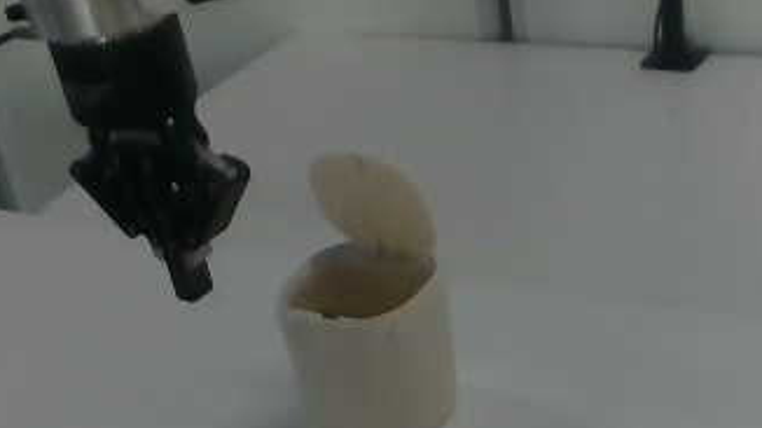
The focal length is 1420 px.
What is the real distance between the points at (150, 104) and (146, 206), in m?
0.08
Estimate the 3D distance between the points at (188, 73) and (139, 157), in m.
0.06
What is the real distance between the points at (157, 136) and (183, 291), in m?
0.11
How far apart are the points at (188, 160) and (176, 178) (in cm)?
1.8
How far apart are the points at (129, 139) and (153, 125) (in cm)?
2.8
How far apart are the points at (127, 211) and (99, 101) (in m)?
0.10
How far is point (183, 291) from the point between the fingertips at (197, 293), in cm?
1.4
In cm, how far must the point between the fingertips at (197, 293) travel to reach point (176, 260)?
3.2
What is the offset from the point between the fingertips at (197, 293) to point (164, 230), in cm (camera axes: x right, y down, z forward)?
-1.3, -3.7, -3.6
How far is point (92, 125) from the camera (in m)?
0.81
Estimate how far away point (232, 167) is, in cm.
82.7
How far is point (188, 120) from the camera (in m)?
0.82
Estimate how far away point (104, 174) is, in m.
0.87
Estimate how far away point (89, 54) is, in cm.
78.9
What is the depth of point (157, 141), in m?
0.83
